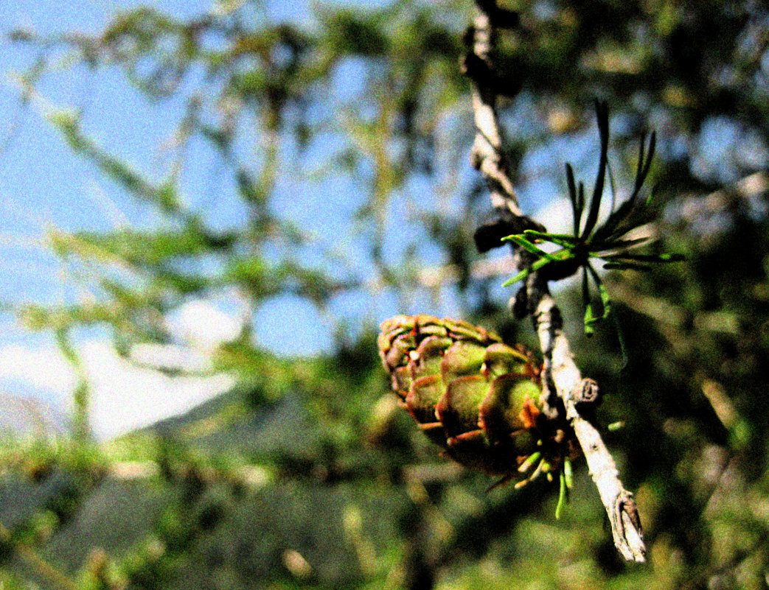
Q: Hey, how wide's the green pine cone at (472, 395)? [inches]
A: ~0.7 in
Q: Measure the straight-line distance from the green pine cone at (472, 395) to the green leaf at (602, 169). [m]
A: ~0.037 m
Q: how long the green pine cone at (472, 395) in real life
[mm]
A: ~34 mm
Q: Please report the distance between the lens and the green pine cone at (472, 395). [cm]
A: ~9.7 cm
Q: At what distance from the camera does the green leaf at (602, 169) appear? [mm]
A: ~85 mm
